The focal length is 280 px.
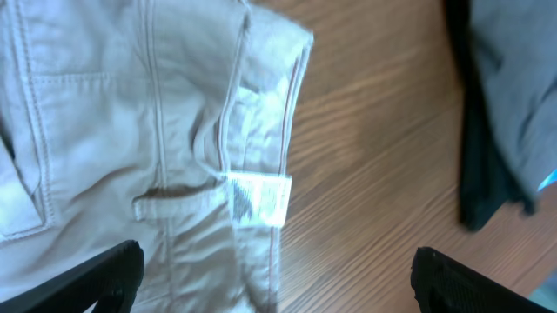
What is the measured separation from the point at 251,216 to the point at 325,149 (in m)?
0.09

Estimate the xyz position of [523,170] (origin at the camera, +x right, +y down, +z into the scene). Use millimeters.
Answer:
(282, 16, 323)

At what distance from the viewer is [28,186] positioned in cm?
17.5

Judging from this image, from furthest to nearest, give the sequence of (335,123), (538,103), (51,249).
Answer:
(538,103) → (335,123) → (51,249)

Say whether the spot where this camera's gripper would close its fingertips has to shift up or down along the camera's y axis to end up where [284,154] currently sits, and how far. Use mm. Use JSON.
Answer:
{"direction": "up", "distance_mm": 36}

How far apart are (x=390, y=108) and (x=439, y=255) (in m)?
0.21

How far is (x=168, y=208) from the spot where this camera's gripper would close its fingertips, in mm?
140

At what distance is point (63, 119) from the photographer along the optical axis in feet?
0.58

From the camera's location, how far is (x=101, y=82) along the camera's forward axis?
0.594ft

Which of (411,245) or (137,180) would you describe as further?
(411,245)

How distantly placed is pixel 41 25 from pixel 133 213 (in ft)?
0.42

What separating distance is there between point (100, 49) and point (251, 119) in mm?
109

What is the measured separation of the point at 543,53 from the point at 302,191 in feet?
0.93

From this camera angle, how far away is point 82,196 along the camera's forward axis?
0.19 metres

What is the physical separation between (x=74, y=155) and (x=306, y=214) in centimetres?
18.2

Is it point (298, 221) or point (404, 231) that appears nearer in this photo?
point (298, 221)

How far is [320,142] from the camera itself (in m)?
0.25

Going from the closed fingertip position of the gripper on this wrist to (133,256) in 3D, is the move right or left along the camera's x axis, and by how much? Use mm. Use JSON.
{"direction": "left", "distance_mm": 46}

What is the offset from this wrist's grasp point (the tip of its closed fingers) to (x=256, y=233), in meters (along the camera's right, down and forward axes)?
(-0.019, 0.031, 0.144)

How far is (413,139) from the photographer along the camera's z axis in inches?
11.46

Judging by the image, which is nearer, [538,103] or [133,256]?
[133,256]

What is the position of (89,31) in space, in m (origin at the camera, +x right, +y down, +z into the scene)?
(-0.119, -0.078, 0.175)

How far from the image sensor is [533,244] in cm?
41.2

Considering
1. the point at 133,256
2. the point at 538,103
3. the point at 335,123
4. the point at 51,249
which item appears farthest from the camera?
the point at 538,103

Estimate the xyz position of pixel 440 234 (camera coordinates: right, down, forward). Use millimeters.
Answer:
(189, 91, 330)

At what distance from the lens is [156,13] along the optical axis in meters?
0.19

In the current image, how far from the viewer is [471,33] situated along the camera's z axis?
26.7 cm
